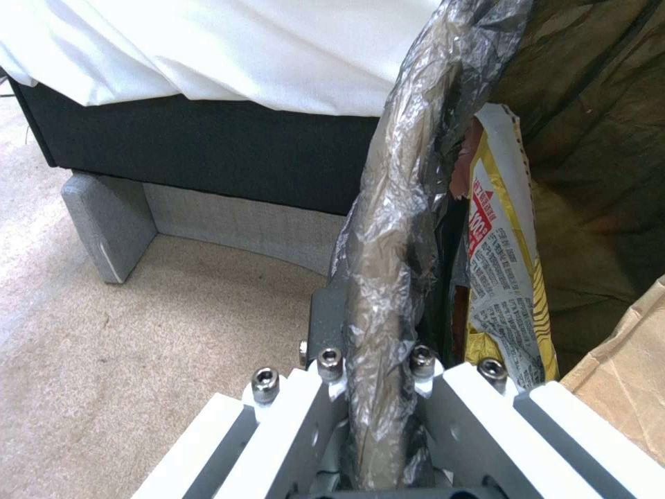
Is point <127, 189> more in the foreground than point <20, 360>? Write 1 for yes and 0 for no.

0

Is point <127, 439> more in the foreground than point <127, 210>? Write 1 for yes and 0 for no.

1

For this image, determine the depth of point <68, 283>. [inches] Reply in plain English.

The camera depth at point <68, 283> is 23.3 in.

Work out how far point <127, 439> is from point <95, 169>. [inches] Reply in plain English.

The vector from point <127, 439> to point <95, 169> has a length of 12.6 in.

Along the viewing direction, how far away is point <95, 169>? [inches] Reply in plain English.

Along the camera's viewing axis, point <95, 169> is 21.2 in out.

